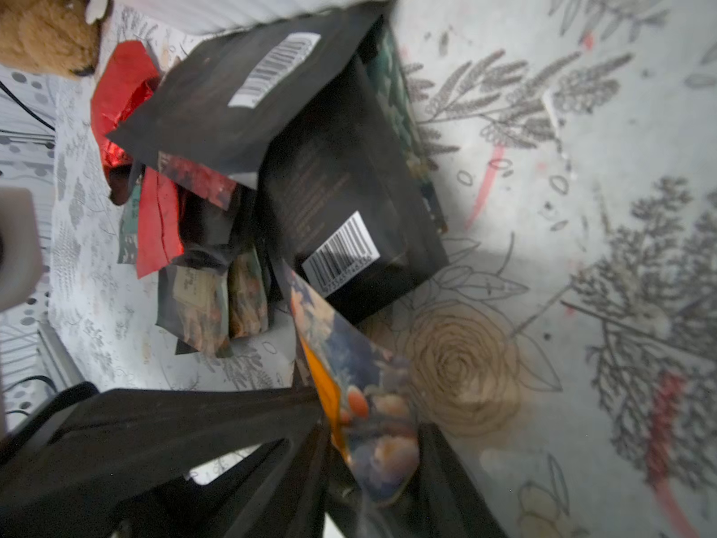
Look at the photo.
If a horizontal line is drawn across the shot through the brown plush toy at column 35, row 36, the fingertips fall below it.
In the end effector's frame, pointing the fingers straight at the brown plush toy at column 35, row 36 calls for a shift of 30.3 cm to the left and 14.1 cm up.
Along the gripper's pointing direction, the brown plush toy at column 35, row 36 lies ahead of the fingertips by 25.9 cm.
